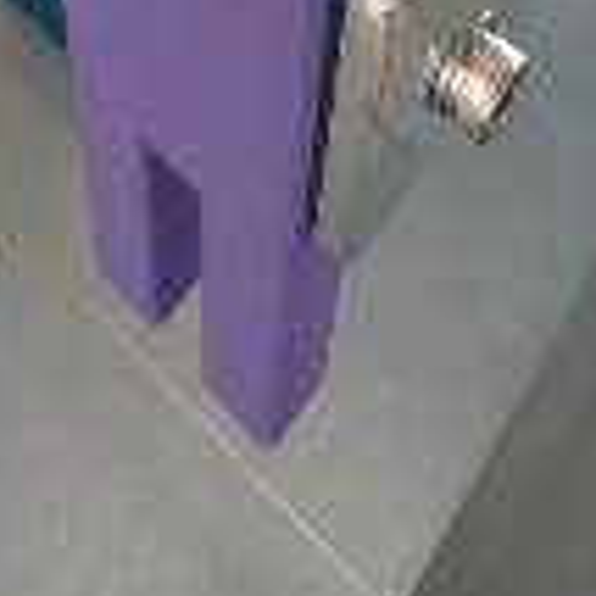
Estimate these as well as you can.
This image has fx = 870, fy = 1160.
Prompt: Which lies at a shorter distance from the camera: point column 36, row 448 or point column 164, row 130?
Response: Point column 164, row 130.

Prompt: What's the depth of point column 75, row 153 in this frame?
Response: 48.6 centimeters.

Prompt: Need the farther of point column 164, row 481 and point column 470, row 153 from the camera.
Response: Point column 470, row 153.

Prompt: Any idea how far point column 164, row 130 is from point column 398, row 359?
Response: 31.2 centimeters.

